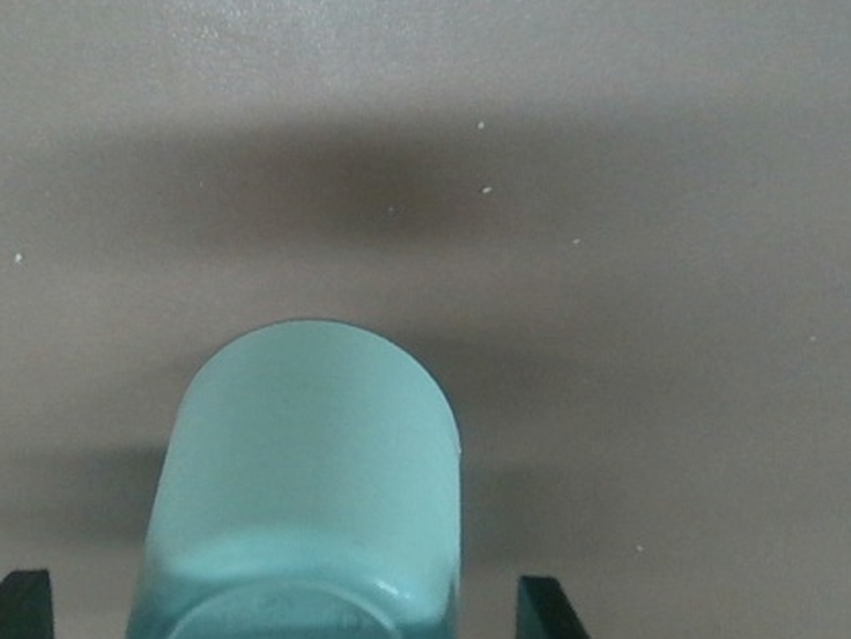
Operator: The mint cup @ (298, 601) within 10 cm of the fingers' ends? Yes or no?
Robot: yes
